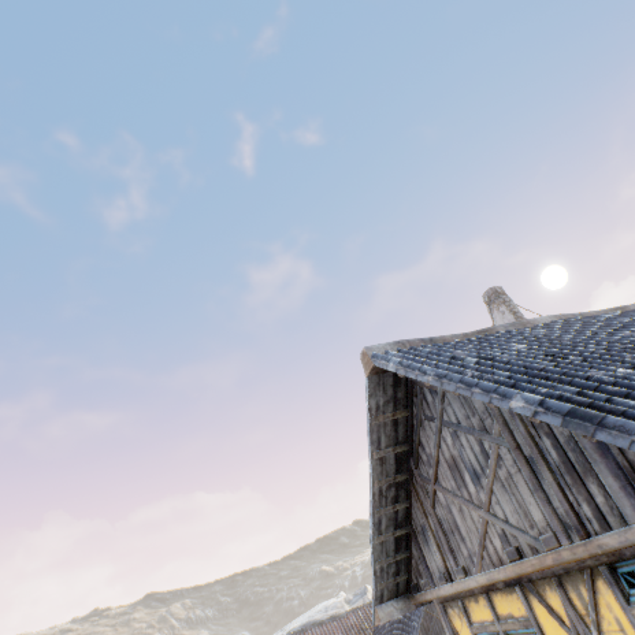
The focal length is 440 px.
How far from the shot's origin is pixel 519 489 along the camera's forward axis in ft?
13.9

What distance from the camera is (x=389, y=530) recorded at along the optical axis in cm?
654

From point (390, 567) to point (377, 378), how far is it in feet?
10.7

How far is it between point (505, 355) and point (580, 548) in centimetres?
197

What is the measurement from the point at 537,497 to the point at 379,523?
3094 mm

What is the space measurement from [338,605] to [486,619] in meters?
37.5

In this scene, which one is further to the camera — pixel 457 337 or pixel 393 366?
pixel 457 337

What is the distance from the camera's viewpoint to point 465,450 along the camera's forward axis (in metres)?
5.03

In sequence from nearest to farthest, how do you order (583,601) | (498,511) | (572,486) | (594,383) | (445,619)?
(594,383) → (572,486) → (583,601) → (498,511) → (445,619)

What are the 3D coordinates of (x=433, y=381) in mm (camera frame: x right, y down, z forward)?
(1189, 667, 4316)

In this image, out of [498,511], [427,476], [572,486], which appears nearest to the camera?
[572,486]

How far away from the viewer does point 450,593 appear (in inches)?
221

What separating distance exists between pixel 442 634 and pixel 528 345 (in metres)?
15.4

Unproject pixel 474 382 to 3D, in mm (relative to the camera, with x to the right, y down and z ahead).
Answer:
(1405, 596, 3754)

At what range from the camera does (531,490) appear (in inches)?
160

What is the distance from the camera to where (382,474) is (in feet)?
20.6

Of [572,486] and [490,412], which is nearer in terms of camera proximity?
[572,486]

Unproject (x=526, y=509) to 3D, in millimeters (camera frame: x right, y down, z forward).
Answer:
(2120, 1959, 4164)

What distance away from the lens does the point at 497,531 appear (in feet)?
15.2

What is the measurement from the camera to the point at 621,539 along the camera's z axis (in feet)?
10.3

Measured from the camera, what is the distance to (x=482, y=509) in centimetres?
480

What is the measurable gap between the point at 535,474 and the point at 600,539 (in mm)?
765

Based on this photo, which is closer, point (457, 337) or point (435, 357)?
point (435, 357)
